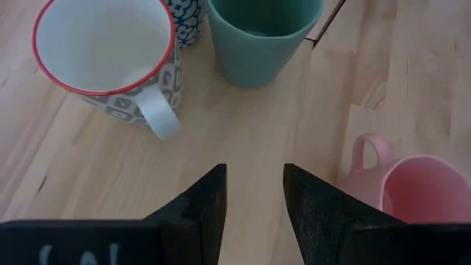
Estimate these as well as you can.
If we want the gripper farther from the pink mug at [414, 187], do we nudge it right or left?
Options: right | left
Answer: left
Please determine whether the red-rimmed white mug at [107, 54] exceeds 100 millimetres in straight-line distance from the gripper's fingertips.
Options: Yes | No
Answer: Yes
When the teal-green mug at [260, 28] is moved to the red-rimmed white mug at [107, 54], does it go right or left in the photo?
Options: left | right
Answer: left
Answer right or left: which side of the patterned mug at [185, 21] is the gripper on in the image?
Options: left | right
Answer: right
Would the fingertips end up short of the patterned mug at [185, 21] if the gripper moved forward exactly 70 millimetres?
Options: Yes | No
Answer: Yes
